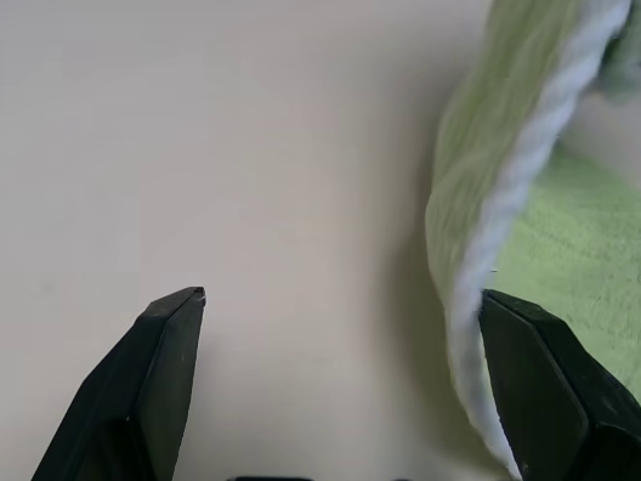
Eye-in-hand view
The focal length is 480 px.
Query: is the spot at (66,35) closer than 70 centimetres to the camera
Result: yes
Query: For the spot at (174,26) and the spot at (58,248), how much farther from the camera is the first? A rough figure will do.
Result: about 17 centimetres
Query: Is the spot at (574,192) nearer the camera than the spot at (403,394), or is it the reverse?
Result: the spot at (403,394)
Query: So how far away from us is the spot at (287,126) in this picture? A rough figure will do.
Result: about 27 centimetres
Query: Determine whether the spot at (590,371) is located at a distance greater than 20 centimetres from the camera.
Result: no
